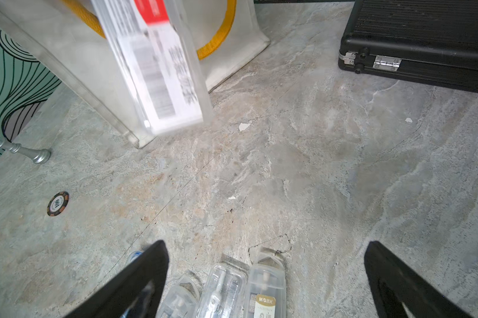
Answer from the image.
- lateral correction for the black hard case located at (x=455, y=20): right
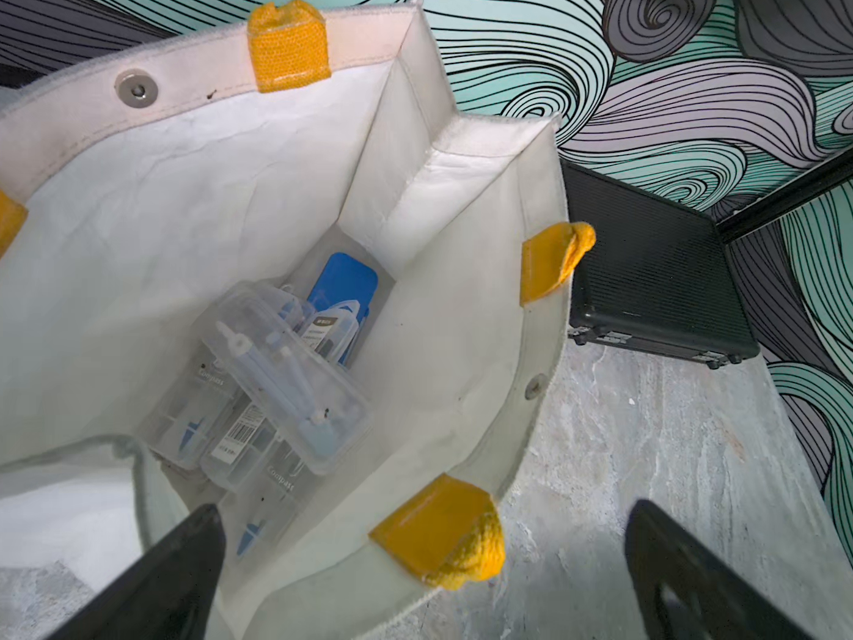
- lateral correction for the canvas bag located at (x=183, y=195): left
